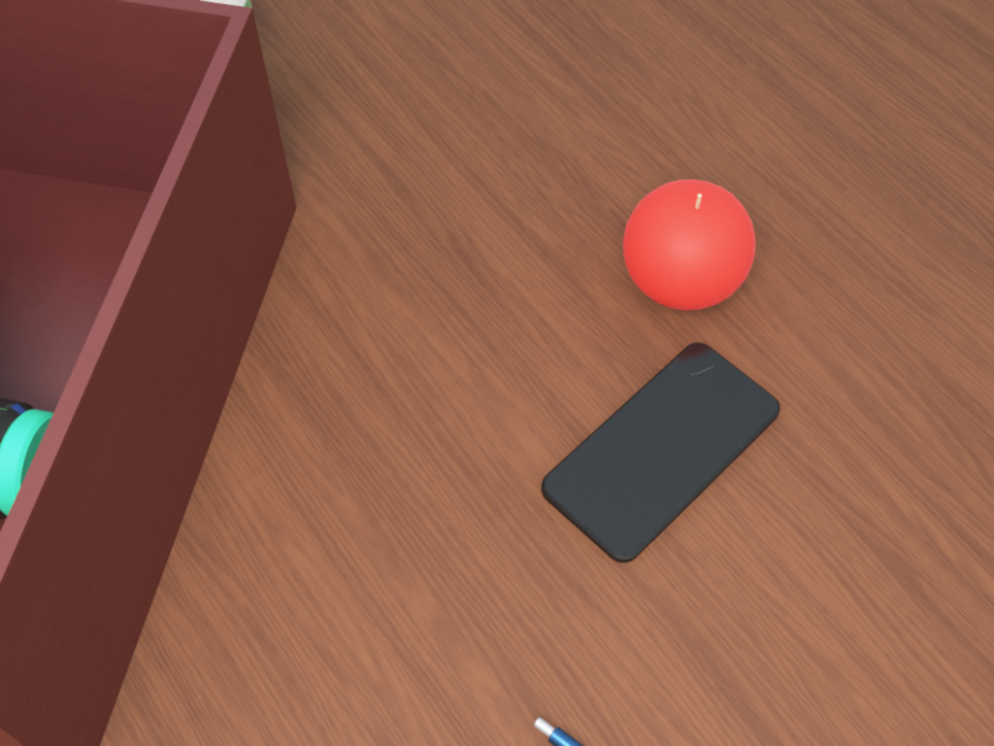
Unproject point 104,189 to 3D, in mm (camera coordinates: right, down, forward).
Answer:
(-261, -121, 803)

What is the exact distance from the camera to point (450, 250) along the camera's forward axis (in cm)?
78.1

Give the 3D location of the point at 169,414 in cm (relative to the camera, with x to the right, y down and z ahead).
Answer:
(-17.2, 2.2, 63.5)

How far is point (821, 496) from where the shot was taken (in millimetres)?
690

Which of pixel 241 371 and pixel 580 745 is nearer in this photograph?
pixel 580 745

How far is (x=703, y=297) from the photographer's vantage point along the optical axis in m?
0.716

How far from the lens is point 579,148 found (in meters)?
0.826

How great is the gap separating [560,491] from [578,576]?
0.049m

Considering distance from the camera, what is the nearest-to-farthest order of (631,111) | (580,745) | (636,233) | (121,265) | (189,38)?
(121,265)
(580,745)
(189,38)
(636,233)
(631,111)

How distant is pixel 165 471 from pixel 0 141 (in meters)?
0.289

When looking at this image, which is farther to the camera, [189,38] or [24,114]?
[24,114]

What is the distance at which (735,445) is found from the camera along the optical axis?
2.290ft

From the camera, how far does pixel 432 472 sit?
698 mm

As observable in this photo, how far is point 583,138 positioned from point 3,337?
398 millimetres

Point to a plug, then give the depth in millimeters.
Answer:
(555, 734), 611 millimeters

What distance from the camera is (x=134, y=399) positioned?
0.586 meters

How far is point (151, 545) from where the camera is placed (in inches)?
25.27

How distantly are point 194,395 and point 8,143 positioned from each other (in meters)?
0.252
